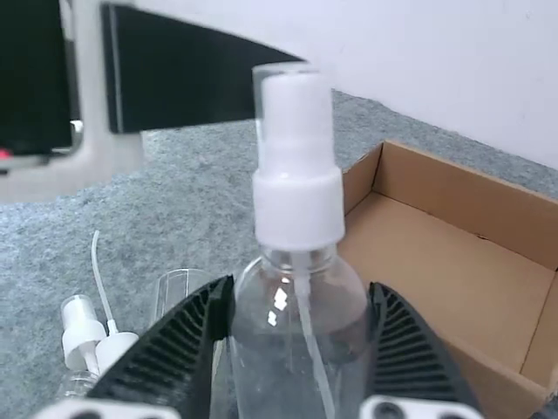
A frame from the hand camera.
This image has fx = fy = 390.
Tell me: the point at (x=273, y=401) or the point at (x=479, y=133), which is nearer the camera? point at (x=273, y=401)
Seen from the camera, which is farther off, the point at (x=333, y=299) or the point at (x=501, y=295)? point at (x=501, y=295)
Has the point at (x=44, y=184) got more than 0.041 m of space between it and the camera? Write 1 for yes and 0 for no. 1
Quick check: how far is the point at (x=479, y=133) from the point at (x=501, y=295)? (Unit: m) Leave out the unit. 0.227
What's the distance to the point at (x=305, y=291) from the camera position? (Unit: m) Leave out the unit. 0.104
